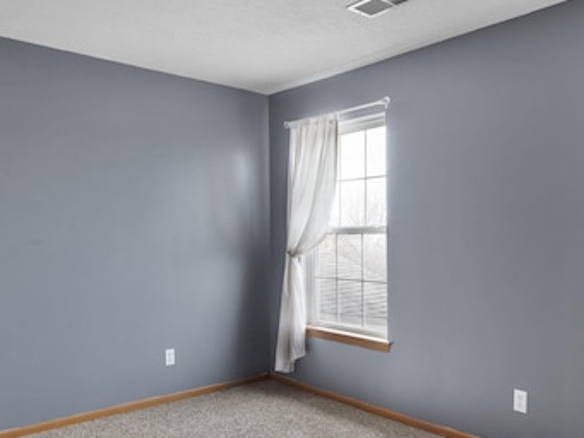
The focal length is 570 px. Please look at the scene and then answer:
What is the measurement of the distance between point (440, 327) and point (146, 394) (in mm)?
2135

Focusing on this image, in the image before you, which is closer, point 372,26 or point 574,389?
point 574,389

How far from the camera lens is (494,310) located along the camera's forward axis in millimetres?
3094

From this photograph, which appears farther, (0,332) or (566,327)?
(0,332)

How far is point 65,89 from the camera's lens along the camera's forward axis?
12.4ft

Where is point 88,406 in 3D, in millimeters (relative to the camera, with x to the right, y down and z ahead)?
(-1326, 1227, 3875)

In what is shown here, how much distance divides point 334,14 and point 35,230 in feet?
7.46

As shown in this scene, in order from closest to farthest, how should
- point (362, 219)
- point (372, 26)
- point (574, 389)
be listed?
point (574, 389), point (372, 26), point (362, 219)

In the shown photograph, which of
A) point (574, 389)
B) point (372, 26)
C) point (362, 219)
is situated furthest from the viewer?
point (362, 219)

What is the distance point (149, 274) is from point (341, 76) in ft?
6.56

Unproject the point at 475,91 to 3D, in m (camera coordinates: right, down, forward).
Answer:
(1.07, -0.74, 3.19)

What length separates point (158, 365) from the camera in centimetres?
418

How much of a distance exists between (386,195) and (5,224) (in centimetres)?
239

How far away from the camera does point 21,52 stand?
3.61 meters

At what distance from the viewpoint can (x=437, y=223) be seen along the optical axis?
11.2 ft

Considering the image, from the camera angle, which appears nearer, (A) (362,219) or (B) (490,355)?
(B) (490,355)

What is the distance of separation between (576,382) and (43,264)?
3.16 metres

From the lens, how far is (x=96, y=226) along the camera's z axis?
154 inches

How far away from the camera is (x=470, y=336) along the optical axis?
3.22 meters

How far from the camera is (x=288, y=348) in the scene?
4395 mm

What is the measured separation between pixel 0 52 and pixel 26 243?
46.3 inches

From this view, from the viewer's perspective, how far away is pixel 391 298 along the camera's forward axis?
12.2ft

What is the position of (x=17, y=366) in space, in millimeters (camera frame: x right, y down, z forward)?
(-1651, 894, 3603)
